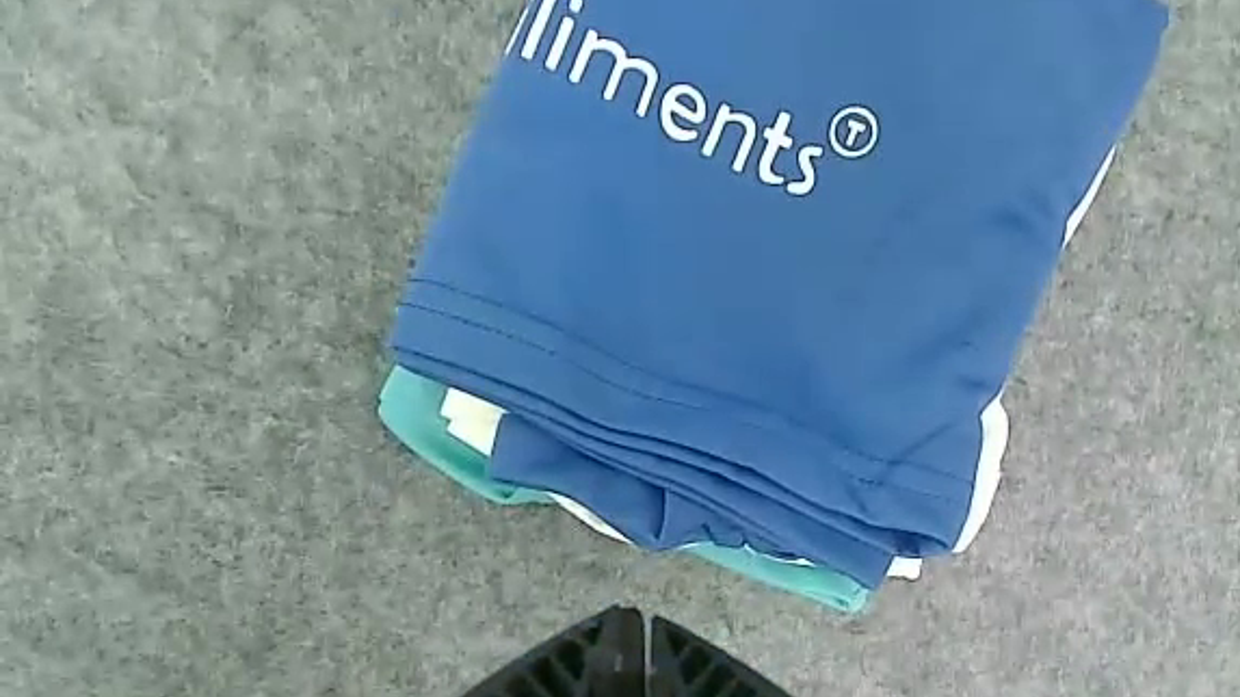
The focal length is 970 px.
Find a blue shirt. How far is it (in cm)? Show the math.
Pixel: (777, 221)
Endpoints: (474, 121), (1026, 324)
Size in the image = sqrt((1026 - 474)^2 + (324 - 121)^2) = 588 px
True size ≈ 14.5 cm
Depth = focal length * true size / size in the image = 970 * 14.5 / 588 = 23.9 cm
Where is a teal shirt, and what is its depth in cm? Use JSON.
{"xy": [436, 427], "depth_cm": 25.2}
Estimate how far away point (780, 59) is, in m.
0.25
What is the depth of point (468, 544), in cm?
28.2
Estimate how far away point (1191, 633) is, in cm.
38.2
